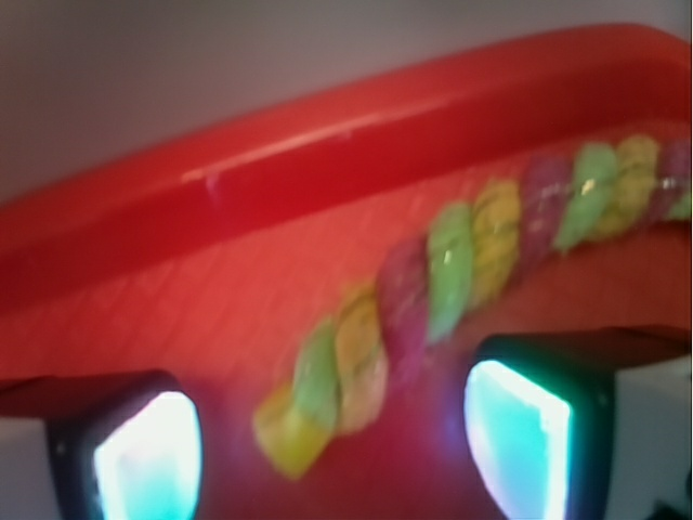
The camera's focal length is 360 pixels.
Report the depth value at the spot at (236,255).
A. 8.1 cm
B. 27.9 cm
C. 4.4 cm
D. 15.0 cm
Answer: A
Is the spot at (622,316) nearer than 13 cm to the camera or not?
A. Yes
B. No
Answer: A
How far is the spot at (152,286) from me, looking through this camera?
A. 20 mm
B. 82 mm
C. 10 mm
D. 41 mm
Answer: B
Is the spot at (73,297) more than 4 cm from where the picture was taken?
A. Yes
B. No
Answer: A
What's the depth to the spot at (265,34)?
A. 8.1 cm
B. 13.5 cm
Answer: A
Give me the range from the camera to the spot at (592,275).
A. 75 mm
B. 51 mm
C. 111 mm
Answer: A
